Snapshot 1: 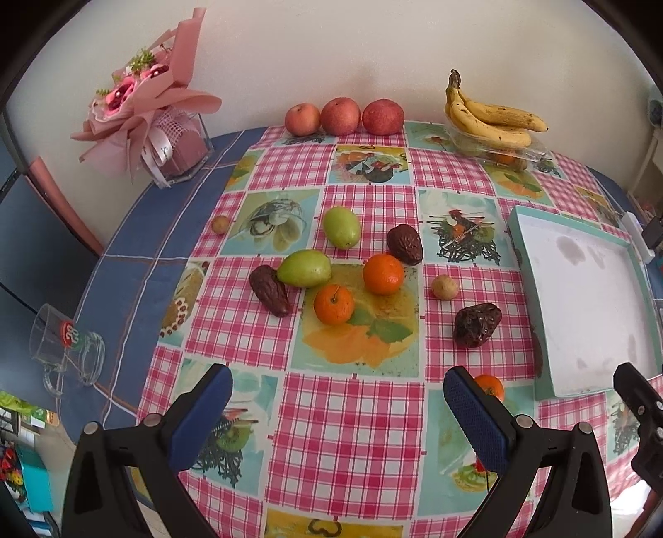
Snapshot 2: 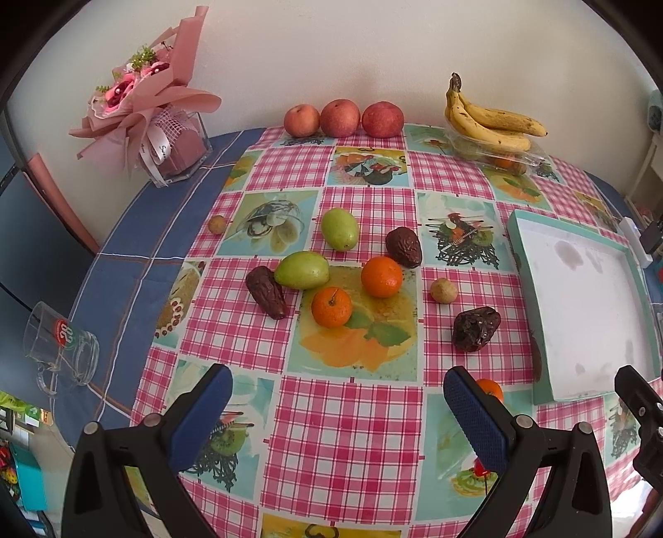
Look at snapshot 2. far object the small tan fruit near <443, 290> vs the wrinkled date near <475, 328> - the small tan fruit
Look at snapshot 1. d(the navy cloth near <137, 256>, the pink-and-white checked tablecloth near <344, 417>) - 0.391m
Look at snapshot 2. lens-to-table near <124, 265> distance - 0.306m
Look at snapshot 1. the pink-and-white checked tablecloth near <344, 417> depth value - 0.191m
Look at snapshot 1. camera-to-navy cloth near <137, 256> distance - 0.321m
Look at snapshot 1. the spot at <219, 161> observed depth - 0.423m
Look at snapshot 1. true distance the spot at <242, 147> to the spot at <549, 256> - 0.568m
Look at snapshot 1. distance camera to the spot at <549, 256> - 0.238m
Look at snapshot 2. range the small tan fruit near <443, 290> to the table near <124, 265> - 0.451m
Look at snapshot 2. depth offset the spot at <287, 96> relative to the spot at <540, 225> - 0.163m
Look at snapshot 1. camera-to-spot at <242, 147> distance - 0.440m
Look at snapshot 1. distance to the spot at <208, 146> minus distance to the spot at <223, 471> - 0.266m
